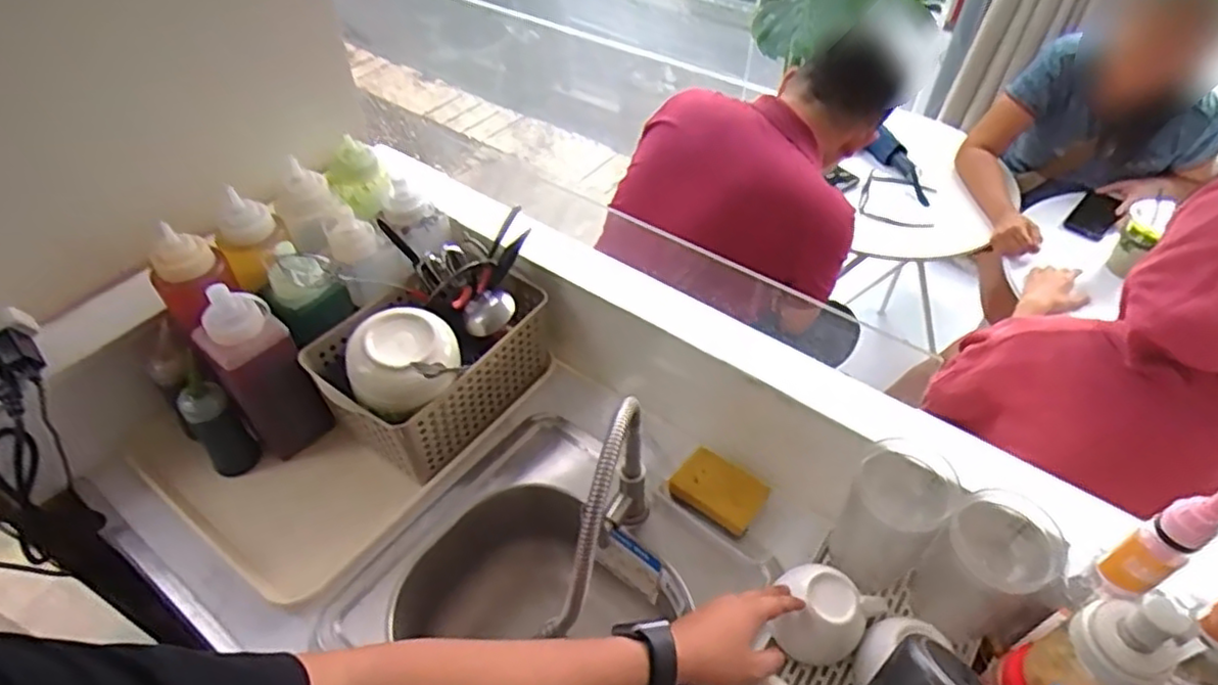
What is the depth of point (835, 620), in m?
0.648
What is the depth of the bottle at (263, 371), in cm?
79.7
